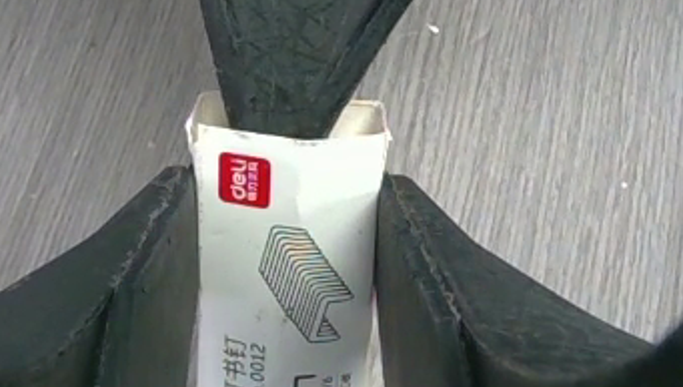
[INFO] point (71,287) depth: 9.2 cm
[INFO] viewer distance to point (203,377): 15.3 cm
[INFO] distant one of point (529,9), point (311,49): point (529,9)
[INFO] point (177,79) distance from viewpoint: 27.4 cm
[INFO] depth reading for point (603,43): 28.9 cm
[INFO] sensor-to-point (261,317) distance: 14.5 cm
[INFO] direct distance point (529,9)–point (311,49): 18.2 cm
